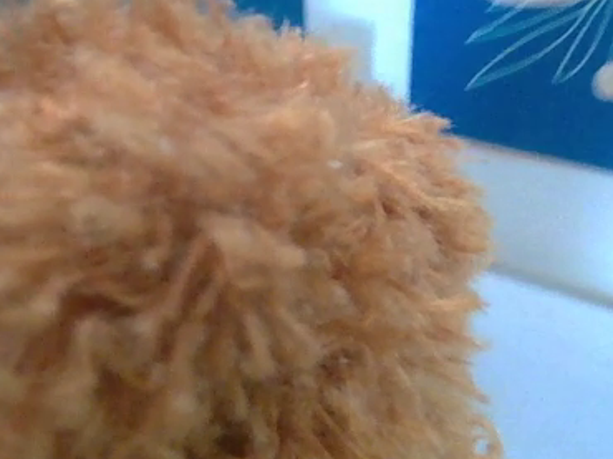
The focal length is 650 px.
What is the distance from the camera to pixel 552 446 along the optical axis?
0.540 meters

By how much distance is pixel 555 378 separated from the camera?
59.7cm

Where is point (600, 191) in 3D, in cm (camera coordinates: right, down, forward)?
(27.3, -3.6, 63.8)

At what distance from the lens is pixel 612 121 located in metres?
0.599

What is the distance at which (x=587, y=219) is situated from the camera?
65.9 centimetres

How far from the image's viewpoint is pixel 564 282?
2.327 ft

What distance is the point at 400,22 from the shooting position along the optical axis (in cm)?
65.5

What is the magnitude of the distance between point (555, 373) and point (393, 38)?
35.2 cm

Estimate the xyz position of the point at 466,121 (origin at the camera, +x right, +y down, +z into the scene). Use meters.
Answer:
(0.159, -0.109, 0.673)

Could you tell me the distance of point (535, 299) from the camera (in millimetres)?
684

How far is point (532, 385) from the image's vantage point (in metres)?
0.592

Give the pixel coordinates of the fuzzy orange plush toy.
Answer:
(139, 279)

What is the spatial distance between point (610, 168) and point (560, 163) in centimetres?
4.2
